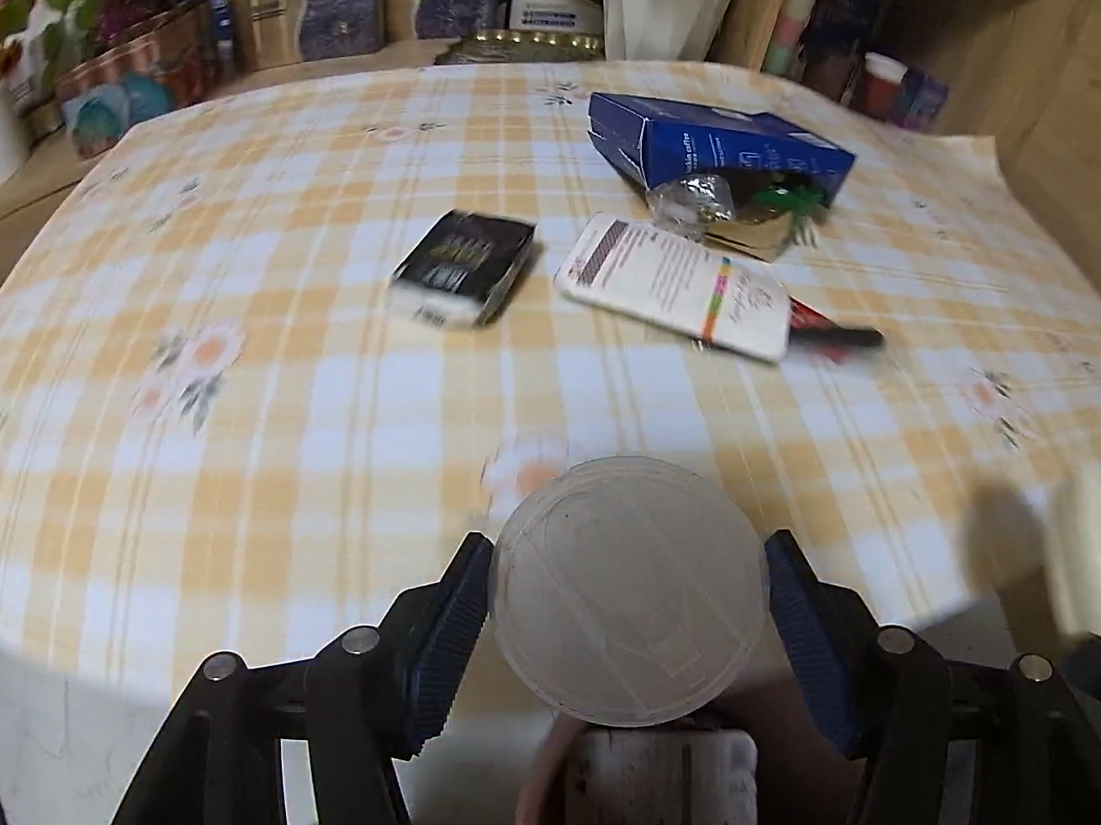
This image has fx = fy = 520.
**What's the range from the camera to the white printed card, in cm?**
23.6 centimeters

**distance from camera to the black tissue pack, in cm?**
21.5 centimeters

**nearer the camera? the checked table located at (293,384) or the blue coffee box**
The checked table

